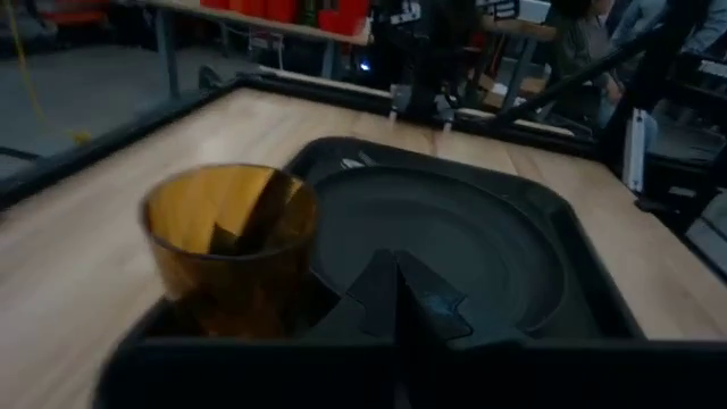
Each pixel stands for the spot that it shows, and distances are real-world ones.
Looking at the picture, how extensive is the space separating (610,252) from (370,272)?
0.465 m

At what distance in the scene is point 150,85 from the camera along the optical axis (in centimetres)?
326.6

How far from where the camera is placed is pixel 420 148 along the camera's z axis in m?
0.637

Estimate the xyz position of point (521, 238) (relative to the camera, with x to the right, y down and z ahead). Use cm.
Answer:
(16.5, 3.2, 38.7)

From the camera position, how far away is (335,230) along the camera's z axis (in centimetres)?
36.3

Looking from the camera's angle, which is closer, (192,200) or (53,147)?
(192,200)

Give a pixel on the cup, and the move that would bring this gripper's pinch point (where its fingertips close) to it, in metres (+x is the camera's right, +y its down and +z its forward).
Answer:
(233, 245), offset (-0.091, 0.004, 0.115)

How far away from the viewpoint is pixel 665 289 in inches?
15.64

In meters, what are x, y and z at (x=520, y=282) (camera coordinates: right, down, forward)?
(0.144, 0.069, 0.340)

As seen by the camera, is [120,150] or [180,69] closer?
[120,150]

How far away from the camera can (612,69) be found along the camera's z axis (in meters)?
0.653

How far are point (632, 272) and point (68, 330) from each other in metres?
0.530

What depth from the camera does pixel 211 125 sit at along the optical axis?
0.567 m

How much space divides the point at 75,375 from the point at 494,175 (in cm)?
49.7

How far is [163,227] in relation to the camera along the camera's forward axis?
7.49 inches

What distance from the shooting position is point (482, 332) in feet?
0.201

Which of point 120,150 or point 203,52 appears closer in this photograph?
point 120,150

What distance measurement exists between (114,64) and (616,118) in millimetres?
4328
